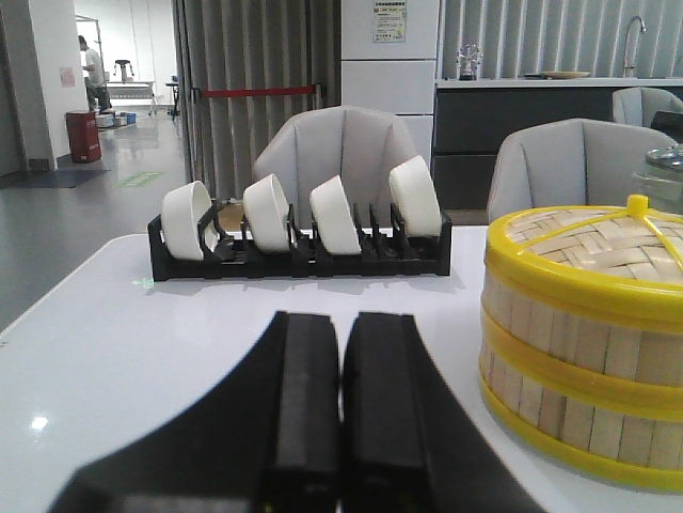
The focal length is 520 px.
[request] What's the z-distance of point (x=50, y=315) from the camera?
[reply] 60.7 centimetres.
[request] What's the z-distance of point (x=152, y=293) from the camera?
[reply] 66.7 centimetres.
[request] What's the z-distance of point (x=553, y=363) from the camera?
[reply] 36.6 centimetres.
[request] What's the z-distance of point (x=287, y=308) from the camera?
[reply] 62.2 centimetres.
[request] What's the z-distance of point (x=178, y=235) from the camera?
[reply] 68.8 centimetres.
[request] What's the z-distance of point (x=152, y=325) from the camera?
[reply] 58.0 centimetres.
